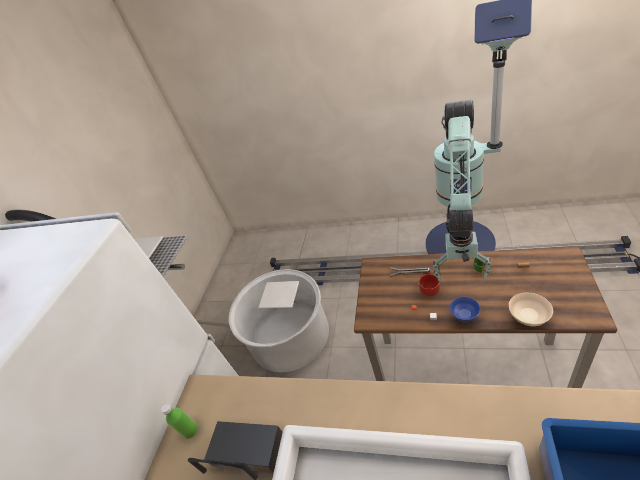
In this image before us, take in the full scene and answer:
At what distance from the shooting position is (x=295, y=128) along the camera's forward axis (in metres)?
3.165

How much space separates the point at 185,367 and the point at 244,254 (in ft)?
6.817

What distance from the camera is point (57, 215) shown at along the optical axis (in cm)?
219.8

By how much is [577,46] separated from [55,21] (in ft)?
10.566

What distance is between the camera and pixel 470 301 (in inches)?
70.17

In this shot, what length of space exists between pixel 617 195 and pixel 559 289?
1.982m

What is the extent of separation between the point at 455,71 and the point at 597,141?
1211 millimetres

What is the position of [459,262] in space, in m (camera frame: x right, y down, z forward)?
(0.734, 0.118, 2.014)

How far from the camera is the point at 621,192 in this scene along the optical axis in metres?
3.086

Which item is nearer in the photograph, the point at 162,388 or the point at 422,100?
the point at 162,388

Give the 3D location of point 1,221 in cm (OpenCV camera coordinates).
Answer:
(-159.0, -9.2, 191.0)

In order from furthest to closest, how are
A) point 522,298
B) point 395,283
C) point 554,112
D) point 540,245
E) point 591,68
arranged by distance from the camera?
1. point 540,245
2. point 554,112
3. point 591,68
4. point 395,283
5. point 522,298

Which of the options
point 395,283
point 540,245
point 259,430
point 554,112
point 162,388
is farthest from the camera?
point 540,245

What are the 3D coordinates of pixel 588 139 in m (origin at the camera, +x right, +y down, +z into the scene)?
(1.991, -0.745, 2.837)

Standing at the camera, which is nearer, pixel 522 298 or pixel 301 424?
pixel 301 424

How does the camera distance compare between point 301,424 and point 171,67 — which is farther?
point 171,67

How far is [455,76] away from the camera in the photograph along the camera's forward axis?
2.686 meters

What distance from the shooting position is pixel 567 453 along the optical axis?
3.945ft

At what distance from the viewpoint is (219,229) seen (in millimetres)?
3855

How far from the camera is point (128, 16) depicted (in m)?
2.766

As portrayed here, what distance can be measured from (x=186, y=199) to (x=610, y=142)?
3385 mm

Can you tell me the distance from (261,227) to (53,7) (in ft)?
7.736

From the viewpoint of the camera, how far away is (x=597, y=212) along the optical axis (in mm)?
3073
